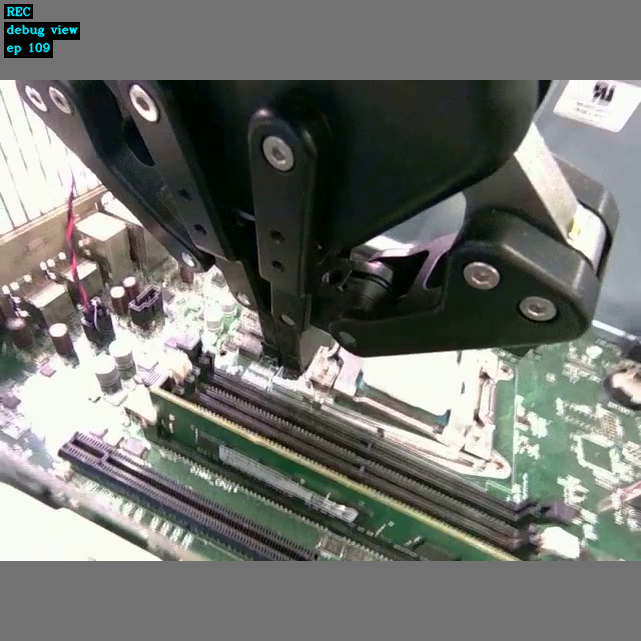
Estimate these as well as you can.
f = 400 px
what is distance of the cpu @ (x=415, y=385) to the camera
17.5 cm

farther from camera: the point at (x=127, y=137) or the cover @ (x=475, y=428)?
the cover @ (x=475, y=428)

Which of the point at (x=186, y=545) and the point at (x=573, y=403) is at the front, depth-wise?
the point at (x=186, y=545)

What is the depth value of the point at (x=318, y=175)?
6.4 cm

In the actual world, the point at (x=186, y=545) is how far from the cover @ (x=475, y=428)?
11.9 cm

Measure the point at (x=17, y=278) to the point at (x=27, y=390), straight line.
4.6 cm

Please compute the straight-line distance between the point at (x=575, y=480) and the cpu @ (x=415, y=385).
7.8 cm

